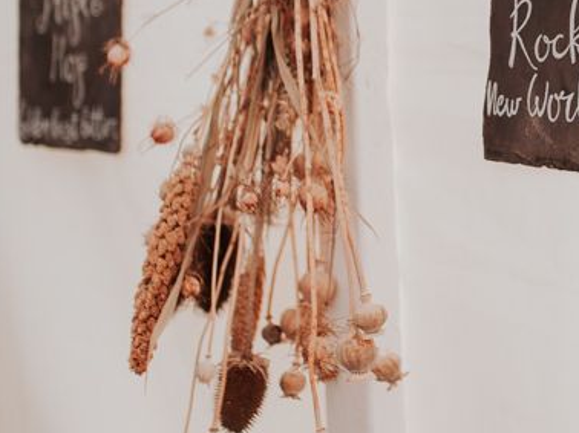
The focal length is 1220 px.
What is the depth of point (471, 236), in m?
1.21
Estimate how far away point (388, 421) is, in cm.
123.8
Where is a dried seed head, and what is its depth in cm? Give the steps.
Location: (163, 259)
Endpoints: (134, 371), (190, 153)
Size in pixels = √((190 - 134)² + (371 - 153)²) = 225 px
Physical size ≈ 20.5 cm
Distance = focal length × physical size / size in pixels = 1220 × 20.5 / 225 = 111.2 cm
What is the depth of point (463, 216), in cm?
121.0
